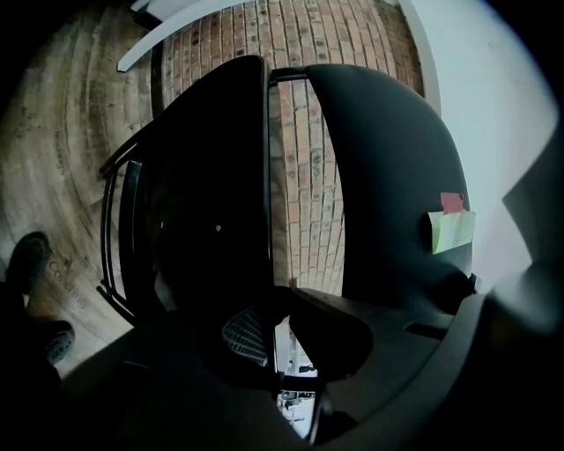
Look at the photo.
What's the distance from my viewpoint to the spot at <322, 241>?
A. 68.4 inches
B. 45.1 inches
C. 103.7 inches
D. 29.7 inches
D.
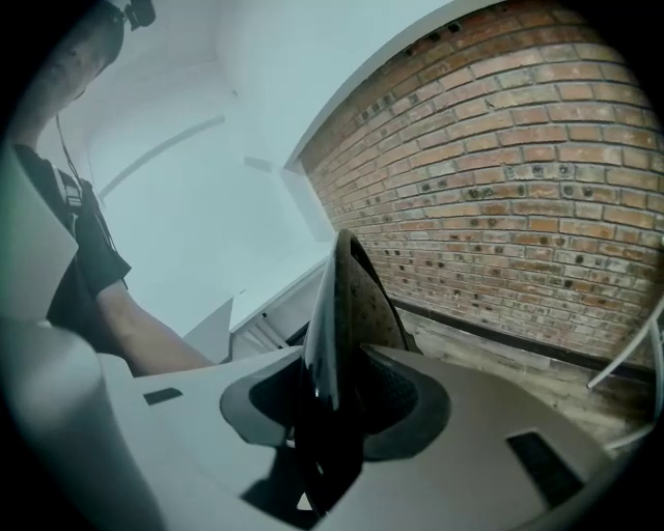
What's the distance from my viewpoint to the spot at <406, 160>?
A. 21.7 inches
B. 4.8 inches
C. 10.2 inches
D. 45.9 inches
A.
